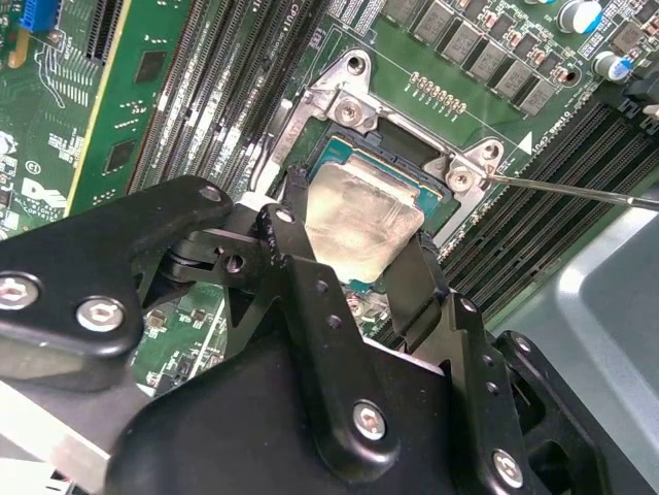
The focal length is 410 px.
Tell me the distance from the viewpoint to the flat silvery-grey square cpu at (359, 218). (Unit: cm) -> About 14.5cm
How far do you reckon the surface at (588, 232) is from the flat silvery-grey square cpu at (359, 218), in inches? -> About 3.7in
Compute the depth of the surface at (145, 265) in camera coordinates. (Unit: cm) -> About 8.2cm
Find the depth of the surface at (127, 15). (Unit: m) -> About 0.090m
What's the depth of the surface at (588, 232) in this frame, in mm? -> About 162mm
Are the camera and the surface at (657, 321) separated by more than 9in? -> No
